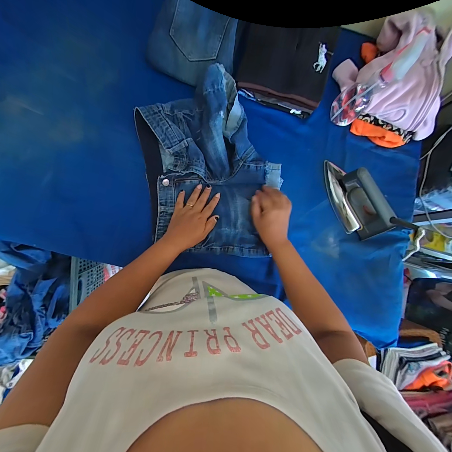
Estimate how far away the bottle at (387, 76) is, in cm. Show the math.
Endpoints: (330, 120), (431, 31)
Real span ≈ 31.5 cm
Apparent span = sqrt((431 - 330)^2 + (120 - 31)^2) = 135 px
Focal length ≈ 190 px
Depth = focal length * real span / apparent span = 190 * 31.5 / 135 = 44.3 cm
